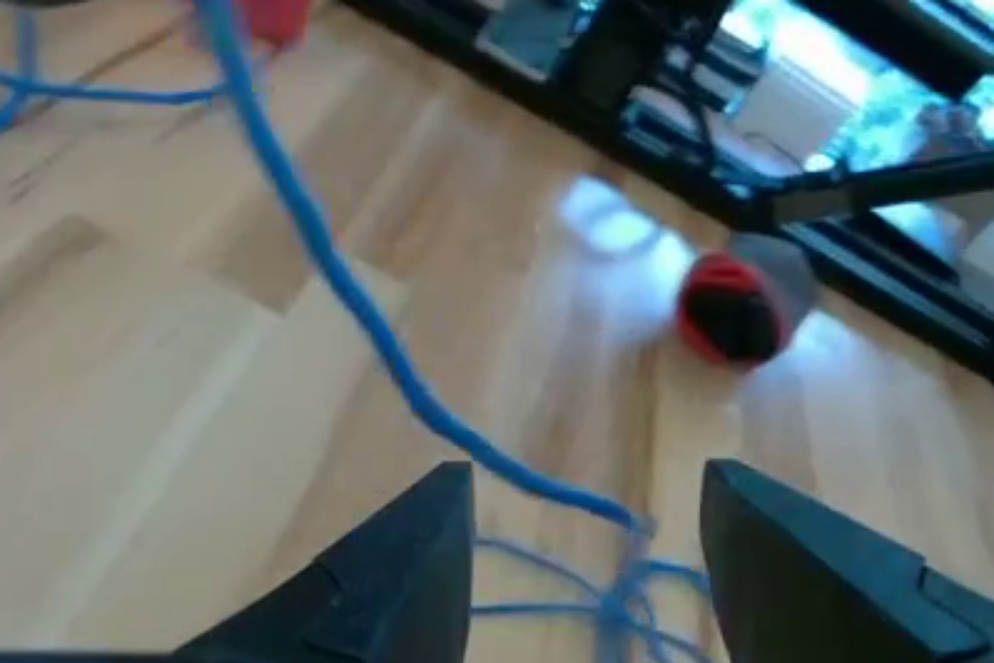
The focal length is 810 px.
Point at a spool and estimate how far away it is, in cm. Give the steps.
Location: (748, 292)
Endpoints: (696, 264), (794, 333)
Size in pixels = √((794 − 696)² + (333 − 264)²) = 120 px
True size ≈ 5.9 cm
Depth = focal length × true size ÷ size in pixels = 810 × 5.9 ÷ 120 = 39.8 cm
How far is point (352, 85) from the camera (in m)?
0.46
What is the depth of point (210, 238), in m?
0.33
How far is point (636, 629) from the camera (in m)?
0.29
